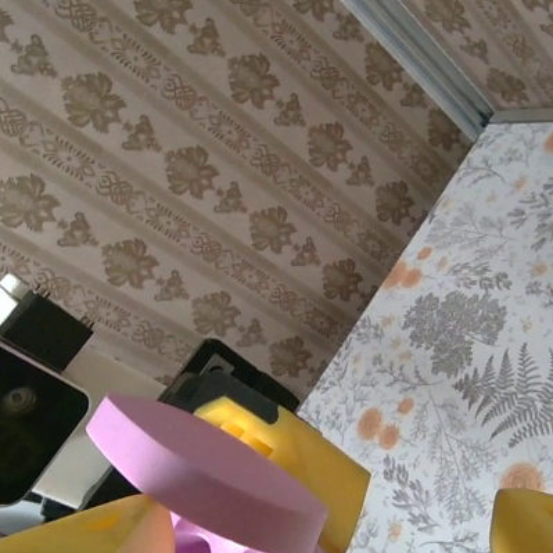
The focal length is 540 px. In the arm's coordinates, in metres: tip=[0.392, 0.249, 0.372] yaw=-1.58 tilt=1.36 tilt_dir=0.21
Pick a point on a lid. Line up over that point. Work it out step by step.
Lid: pixel (225, 477)
Going straight down, the gripper lands at: (332, 516)
Gap right in the image ≈ -0.008 m
Gap up in the image ≈ 0.003 m
Image right, in the arm's axes = (cos(yaw), sin(yaw)) = (cos(-1.58), sin(-1.58)) = (-0.009, -1.000)
Image up, in the arm's axes = (-sin(yaw), cos(yaw)) = (1.000, -0.009)
Move = gap right × image right + gap up × image up = -0.008 × (-0.009, -1.000) + 0.003 × (1.000, -0.009) = (0.003, 0.008) m
New position = tip + move = (0.392, 0.249) + (0.003, 0.008) = (0.395, 0.257) m
Distance to move = √(0.003² + 0.008²) = 0.009 m
Lined up already (within 0.02 m)? 0.009 < 0.02, so yes
